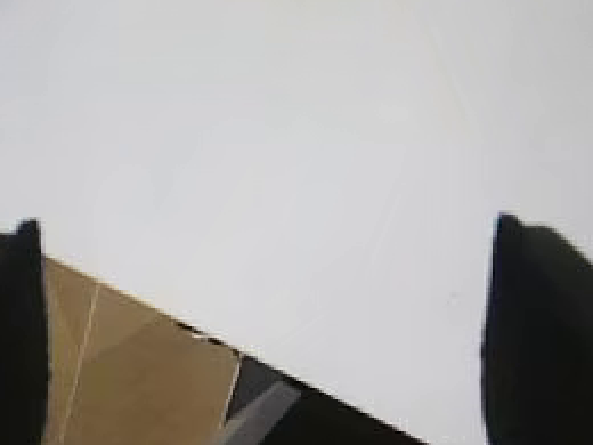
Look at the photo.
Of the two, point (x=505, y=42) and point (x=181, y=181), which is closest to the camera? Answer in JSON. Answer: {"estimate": "point (x=505, y=42)"}
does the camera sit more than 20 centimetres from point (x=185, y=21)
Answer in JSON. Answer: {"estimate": true}
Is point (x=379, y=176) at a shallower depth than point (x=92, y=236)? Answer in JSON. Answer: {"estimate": true}
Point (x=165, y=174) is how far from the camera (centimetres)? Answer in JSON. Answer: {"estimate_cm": 39.7}
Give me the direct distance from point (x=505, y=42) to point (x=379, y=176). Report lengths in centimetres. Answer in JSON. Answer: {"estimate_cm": 5.8}
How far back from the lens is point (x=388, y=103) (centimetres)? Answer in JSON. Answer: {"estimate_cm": 35.1}
